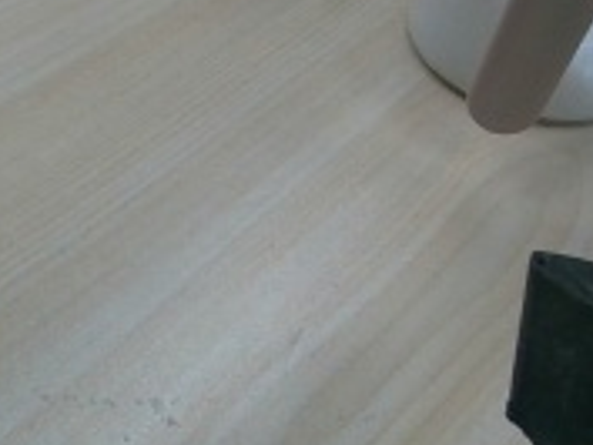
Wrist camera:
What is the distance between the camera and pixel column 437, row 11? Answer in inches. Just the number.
8.9
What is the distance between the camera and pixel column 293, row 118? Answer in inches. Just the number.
8.5
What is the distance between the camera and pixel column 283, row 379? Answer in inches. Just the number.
6.3
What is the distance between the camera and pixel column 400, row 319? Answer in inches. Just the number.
7.0
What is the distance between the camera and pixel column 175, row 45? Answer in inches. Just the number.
9.0
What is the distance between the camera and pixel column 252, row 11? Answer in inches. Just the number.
9.7
